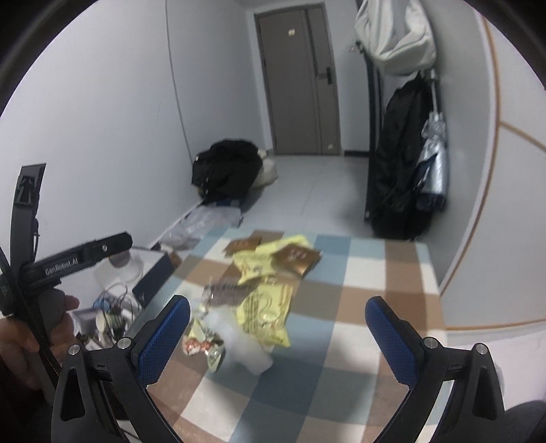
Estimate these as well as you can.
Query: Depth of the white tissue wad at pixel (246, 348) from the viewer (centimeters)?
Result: 19.3 cm.
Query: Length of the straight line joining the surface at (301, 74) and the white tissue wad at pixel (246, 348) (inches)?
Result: 99.1 in.
